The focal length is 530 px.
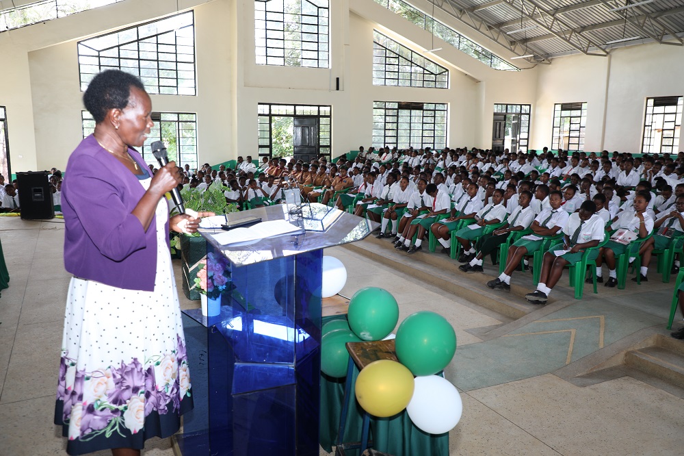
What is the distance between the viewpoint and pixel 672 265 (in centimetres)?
553

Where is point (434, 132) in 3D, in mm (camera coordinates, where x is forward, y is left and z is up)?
(19859, -3450, 3552)

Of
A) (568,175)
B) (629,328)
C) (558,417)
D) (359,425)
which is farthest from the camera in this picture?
(568,175)

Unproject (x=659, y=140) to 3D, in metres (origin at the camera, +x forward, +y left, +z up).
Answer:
(15.64, -9.29, 2.58)

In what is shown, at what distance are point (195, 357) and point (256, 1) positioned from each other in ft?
51.6

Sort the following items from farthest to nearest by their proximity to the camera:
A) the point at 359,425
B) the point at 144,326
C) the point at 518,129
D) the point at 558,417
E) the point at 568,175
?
the point at 518,129, the point at 568,175, the point at 558,417, the point at 359,425, the point at 144,326

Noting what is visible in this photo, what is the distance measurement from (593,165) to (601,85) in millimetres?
7985

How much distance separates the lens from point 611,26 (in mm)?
15539

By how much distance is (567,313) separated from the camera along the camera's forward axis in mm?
4395

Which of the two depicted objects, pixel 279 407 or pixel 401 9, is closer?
pixel 279 407

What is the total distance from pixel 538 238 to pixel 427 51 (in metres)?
13.6

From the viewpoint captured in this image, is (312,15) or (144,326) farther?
(312,15)

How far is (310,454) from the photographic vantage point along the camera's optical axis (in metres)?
2.01

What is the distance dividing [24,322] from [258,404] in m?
3.14

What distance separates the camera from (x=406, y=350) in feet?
6.57

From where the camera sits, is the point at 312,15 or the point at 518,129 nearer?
the point at 312,15

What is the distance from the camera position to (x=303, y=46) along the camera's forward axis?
17.3 meters

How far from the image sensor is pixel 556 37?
17469 millimetres

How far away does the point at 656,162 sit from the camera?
10.2 m

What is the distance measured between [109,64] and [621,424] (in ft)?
53.4

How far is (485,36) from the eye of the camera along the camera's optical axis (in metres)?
18.8

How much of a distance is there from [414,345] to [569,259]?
3.44 meters

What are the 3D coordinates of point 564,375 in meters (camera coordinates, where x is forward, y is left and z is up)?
(3.36, -1.40, -0.93)
